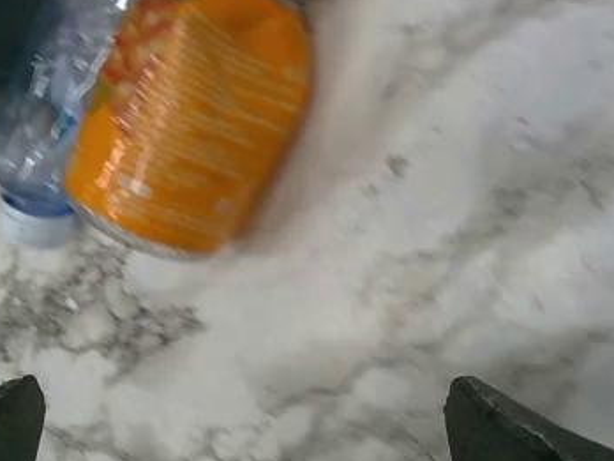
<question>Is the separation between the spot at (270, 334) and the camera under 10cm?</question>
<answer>no</answer>
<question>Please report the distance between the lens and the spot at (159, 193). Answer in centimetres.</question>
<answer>Somewhere near 22.3cm.</answer>
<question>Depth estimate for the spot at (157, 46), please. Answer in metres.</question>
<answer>0.214m.</answer>
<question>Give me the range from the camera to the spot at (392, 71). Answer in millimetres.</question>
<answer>Roughly 235mm from the viewpoint.</answer>
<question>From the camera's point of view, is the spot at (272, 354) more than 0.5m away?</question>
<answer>no</answer>
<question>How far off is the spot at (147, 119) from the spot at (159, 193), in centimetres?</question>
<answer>~2.3cm</answer>
